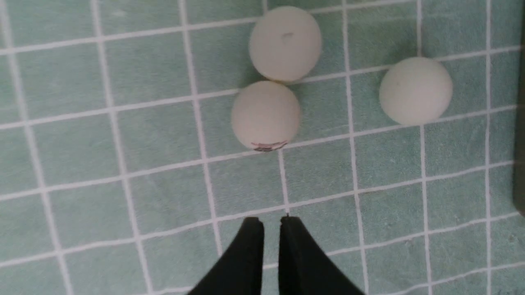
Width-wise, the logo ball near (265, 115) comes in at 40 millimetres.
